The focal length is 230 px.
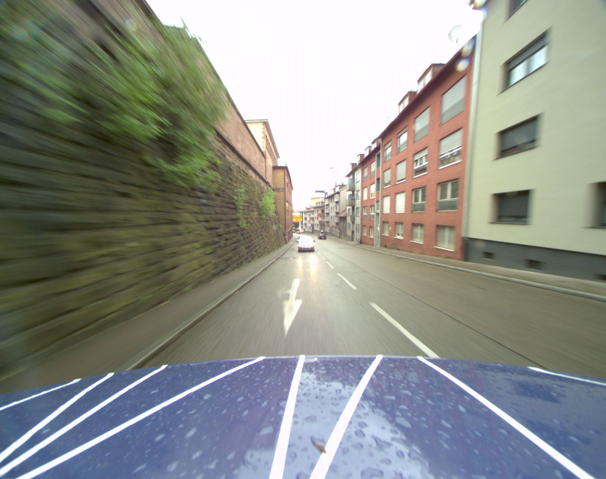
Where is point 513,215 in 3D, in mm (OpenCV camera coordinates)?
(8915, -1029, 9741)

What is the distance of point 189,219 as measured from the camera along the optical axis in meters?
7.23

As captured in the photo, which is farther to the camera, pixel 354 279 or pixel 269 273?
pixel 269 273

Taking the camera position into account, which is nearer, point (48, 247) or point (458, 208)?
point (48, 247)

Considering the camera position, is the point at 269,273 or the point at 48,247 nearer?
the point at 48,247

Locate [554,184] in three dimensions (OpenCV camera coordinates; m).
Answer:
(8.57, -1.85, 7.84)

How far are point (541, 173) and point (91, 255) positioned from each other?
1312 centimetres

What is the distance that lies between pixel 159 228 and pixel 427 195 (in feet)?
54.4

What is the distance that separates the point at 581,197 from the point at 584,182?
1.43ft

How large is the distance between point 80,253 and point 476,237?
14.5 metres

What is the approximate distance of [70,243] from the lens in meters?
3.42

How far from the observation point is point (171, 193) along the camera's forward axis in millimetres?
6455

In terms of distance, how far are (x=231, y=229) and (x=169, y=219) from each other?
5.05 m

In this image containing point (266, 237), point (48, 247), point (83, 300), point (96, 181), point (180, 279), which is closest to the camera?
point (48, 247)

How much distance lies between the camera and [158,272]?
519 cm

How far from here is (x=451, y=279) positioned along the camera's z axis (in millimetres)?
8973

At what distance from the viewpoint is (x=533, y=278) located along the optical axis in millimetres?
8386

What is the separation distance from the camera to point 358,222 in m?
37.6

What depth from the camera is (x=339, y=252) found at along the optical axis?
897 inches

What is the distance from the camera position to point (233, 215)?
1206cm

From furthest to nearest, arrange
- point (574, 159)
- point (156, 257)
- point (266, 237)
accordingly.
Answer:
1. point (266, 237)
2. point (574, 159)
3. point (156, 257)

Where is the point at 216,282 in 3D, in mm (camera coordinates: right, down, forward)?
(-3094, 1552, 8192)

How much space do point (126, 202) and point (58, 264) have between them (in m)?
1.81
